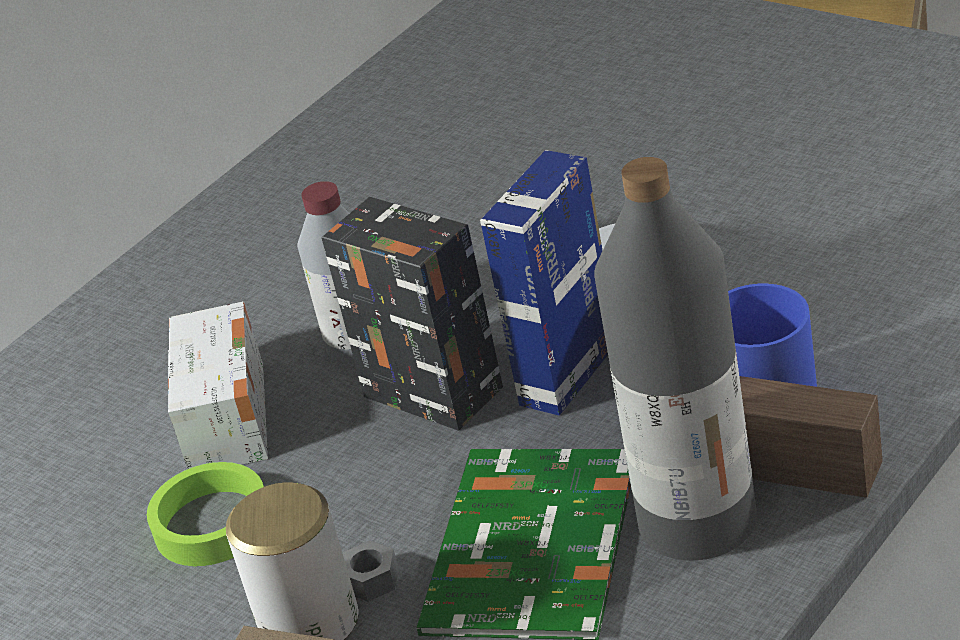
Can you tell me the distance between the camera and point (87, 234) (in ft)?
11.29

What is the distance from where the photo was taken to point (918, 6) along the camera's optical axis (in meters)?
2.66

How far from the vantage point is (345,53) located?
3775 millimetres

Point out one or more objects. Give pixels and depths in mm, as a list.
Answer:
- can (292, 562): 1458 mm

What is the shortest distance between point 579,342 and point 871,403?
262 millimetres

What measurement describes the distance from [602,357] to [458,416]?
13.3 centimetres

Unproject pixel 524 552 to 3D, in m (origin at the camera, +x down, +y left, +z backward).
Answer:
(0.171, -0.033, -1.551)

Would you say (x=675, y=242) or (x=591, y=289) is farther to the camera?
(x=591, y=289)

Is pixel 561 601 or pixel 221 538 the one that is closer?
pixel 561 601

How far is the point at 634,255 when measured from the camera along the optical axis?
138.8cm

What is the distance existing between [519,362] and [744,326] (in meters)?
0.18

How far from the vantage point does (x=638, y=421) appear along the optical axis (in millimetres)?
1463

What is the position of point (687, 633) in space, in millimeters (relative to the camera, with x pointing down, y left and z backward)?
(219, -145, -1470)

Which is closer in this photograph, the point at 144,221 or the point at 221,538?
the point at 221,538

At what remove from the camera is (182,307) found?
1.90m

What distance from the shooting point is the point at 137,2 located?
13.397ft

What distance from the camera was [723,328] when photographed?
142.6 centimetres

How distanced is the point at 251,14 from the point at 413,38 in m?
1.79
